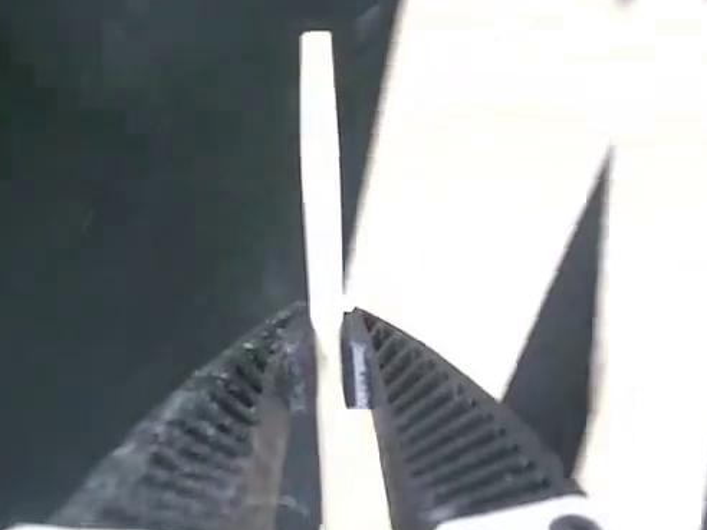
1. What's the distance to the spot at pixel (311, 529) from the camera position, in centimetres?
18.8
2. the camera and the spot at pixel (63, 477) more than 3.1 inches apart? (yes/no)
yes
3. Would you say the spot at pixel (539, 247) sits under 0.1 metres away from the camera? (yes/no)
no
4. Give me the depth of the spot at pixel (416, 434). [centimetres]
9.9
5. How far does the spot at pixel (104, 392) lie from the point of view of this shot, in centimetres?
17.6
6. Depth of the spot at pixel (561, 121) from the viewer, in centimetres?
17.8
